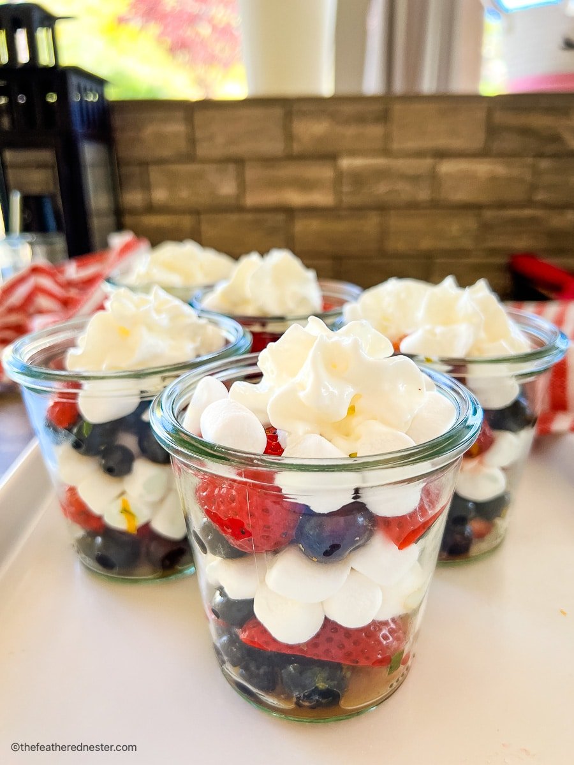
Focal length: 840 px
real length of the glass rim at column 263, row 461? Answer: approximately 3.3 in
